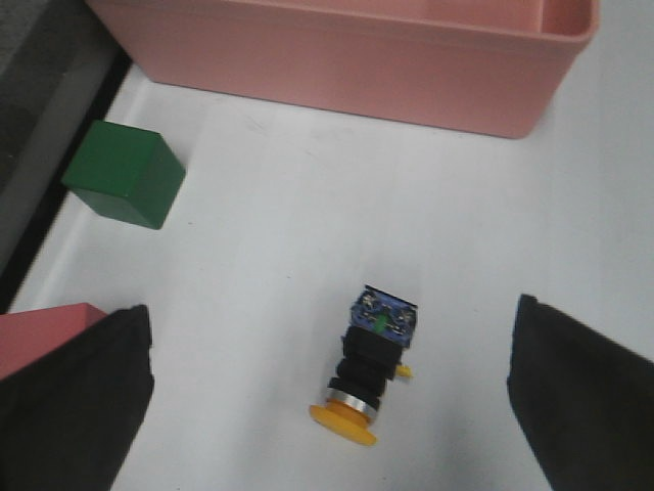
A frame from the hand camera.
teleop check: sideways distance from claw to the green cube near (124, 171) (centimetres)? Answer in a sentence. The sideways correction needed to align the end effector with the green cube near (124, 171) is 11.9 cm to the left.
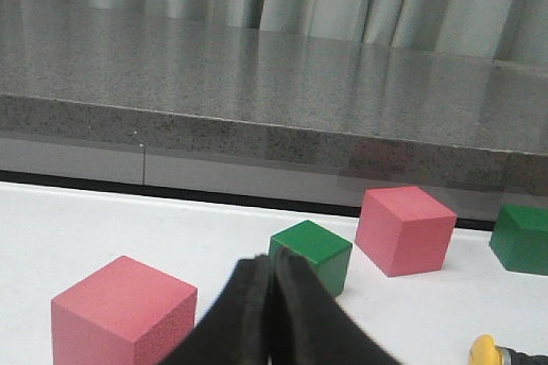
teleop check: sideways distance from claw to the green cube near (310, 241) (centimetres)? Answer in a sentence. The sideways correction needed to align the end effector with the green cube near (310, 241) is 3.6 cm to the right.
